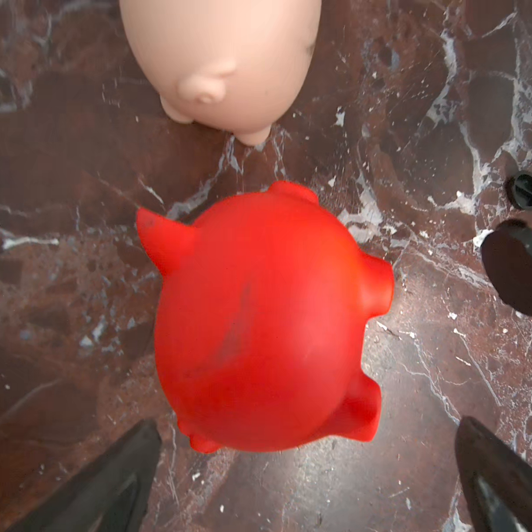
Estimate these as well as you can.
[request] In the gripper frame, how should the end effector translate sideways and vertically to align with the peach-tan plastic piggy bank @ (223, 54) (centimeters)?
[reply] To center the peach-tan plastic piggy bank @ (223, 54) on the tool axis, the gripper moves 3.6 cm to the left and 10.6 cm up.
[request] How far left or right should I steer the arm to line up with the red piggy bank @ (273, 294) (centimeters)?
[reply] The arm's lateral step to align the jaws with the red piggy bank @ (273, 294) is 1.1 cm to the left.
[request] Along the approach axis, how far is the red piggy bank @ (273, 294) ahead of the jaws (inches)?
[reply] The approach depth from the fingertips to the red piggy bank @ (273, 294) is about 1.1 in.
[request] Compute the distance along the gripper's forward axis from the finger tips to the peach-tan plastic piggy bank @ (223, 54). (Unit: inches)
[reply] The approach-axis offset between the TCP and the peach-tan plastic piggy bank @ (223, 54) is 3.7 in.
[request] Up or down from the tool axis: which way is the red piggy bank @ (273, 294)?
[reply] To aim directly at the red piggy bank @ (273, 294), the end effector must shift, in its own frame, up.
